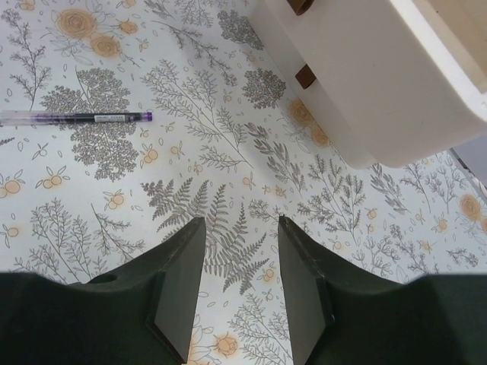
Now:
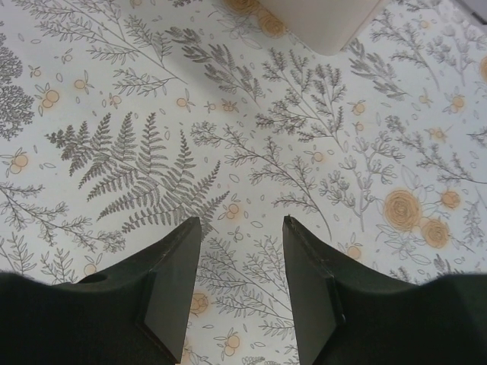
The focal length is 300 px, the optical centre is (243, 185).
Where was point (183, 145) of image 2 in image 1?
[241, 215]
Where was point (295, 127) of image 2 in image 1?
[325, 218]
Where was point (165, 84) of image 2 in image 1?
[237, 164]
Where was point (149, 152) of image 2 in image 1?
[215, 214]
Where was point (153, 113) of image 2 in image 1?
[224, 185]
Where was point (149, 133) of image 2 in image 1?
[218, 199]
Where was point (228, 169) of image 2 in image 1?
[271, 241]
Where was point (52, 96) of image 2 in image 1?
[152, 154]
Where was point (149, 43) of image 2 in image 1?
[231, 131]
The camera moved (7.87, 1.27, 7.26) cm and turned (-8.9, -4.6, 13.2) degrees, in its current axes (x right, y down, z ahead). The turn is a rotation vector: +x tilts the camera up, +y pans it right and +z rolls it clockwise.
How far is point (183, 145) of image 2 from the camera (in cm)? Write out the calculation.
In image 1: (241, 215)
Lens distortion: small
With the camera's turn undone = (241, 215) rotated by (8.9, 4.6, -13.2) degrees = (266, 166)
Shift in x = 266 - 183 = 83 px
Pixels from centre = 266 - 243 = 23 px
Depth = (focal length * move right - pixels from centre * move ahead) / shift = (300 * 7.87 - 23 * 7.26) / 83 = (2361 - 166.98) / 83 = 2194.02 / 83 = 26.4 cm
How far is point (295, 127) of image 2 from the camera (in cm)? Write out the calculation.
In image 1: (325, 218)
Lens distortion: small
With the camera's turn undone = (325, 218) rotated by (8.9, 4.6, -13.2) degrees = (352, 149)
Shift in x = 352 - 295 = 57 px
Pixels from centre = 352 - 243 = 109 px
Depth = (focal length * move right - pixels from centre * move ahead) / shift = (300 * 7.87 - 109 * 7.26) / 57 = (2361 - 791.34) / 57 = 1569.66 / 57 = 27.5 cm
